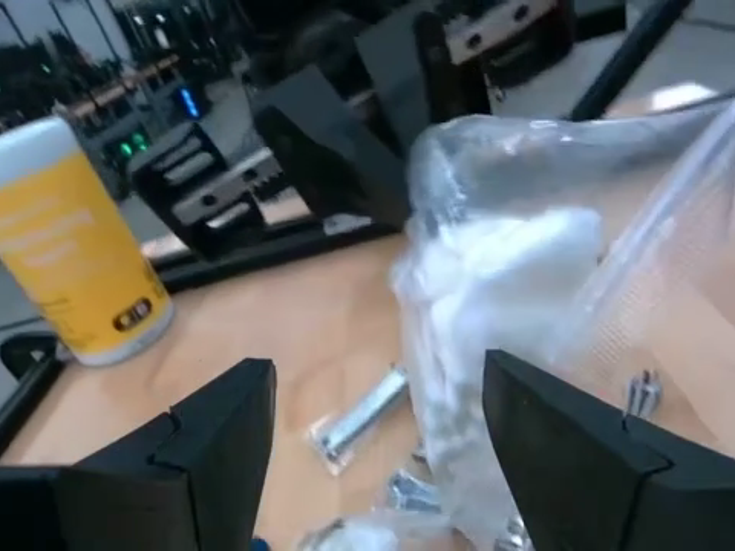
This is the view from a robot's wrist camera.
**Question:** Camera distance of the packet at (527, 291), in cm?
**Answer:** ~11.4 cm

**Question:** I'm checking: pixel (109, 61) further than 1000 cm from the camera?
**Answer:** No

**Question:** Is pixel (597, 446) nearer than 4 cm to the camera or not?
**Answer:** No

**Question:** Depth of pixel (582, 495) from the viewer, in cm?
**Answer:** ~7.2 cm

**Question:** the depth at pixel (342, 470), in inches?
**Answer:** ~11.2 in

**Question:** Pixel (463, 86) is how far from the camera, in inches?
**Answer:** ~8.0 in

